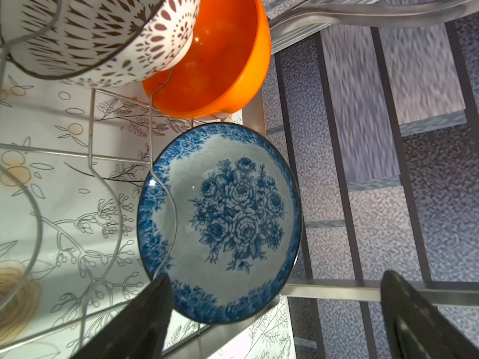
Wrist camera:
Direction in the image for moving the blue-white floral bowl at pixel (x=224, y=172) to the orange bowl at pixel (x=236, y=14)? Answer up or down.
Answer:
up
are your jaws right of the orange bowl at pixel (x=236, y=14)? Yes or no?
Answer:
yes
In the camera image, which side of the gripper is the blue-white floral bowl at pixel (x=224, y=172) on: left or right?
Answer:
left
